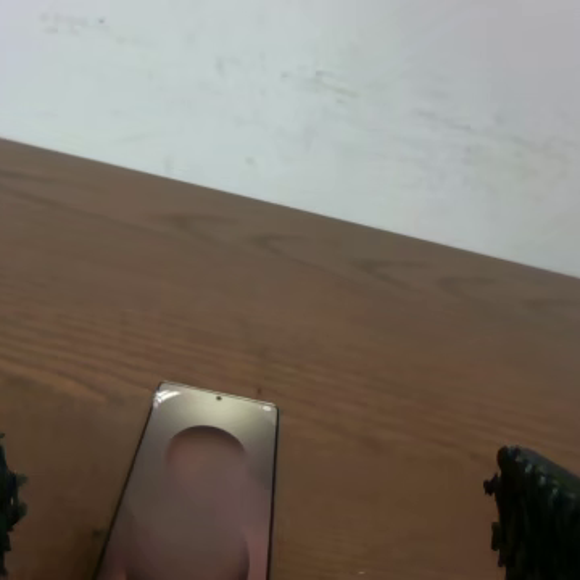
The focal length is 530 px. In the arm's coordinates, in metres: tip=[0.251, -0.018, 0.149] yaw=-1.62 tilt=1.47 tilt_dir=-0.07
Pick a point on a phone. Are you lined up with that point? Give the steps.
Phone: at (200, 500)
Where the gripper would land if lowered vertically: below the picture
Offset right in the picture: about 0.008 m
Offset up in the picture: about 0.110 m
Picture right, in the arm's axes = (cos(yaw), sin(yaw)) = (cos(-1.62), sin(-1.62)) = (-0.049, -0.999)
Picture up, in the arm's axes = (-sin(yaw), cos(yaw)) = (0.999, -0.049)
Move = offset right * picture right + offset up * picture up = 0.008 * (-0.049, -0.999) + 0.110 * (0.999, -0.049) = (0.109, -0.013) m
Goal = tip + move = (0.251, -0.018) + (0.109, -0.013) = (0.360, -0.031) m
Length of the move = sqrt(0.109^2 + (-0.013)^2) = 0.110 m
Lined up (within 0.02 m)? 0.110 >= 0.02, so no
